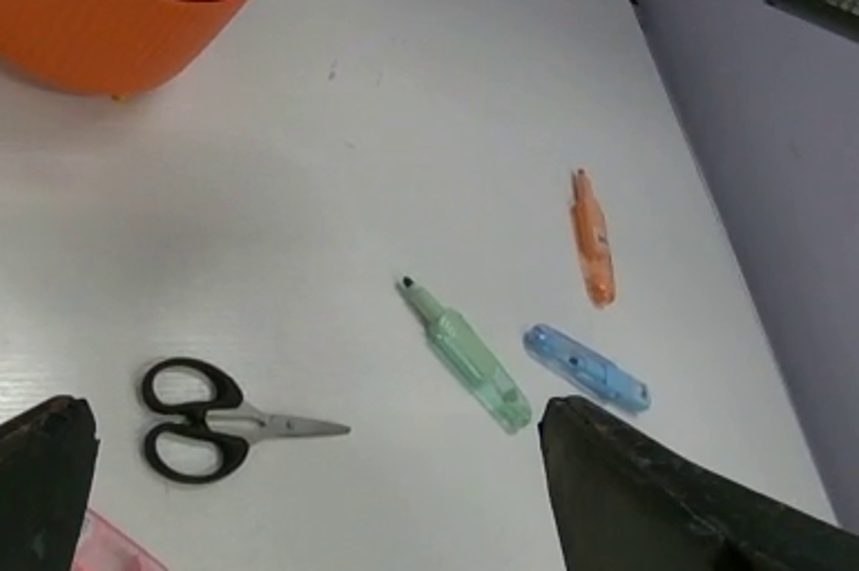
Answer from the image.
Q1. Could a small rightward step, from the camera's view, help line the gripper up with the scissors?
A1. no

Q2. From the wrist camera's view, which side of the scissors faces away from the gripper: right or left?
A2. left

